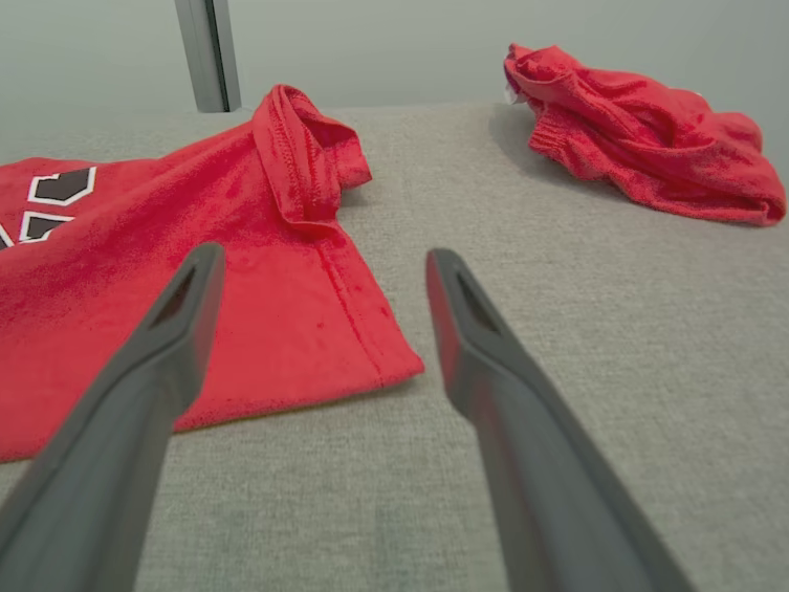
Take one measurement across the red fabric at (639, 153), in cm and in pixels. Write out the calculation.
True span ≈ 6.5 cm
Edges: (626, 194), (662, 85)
Apparent span = √((662 − 626)² + (194 − 85)²) = 115 px
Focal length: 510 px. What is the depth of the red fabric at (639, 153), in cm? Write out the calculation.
Distance from the camera = focal length × true span ÷ apparent span = 510 × 6.5 ÷ 115 = 28.8 cm
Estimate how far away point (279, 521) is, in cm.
15.9
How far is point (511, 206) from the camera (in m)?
0.290
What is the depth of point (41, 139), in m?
0.396
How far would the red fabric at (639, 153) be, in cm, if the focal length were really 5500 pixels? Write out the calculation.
Distance from the camera = focal length × true span ÷ apparent span = 5500 × 6.5 ÷ 115 = 310.9 cm
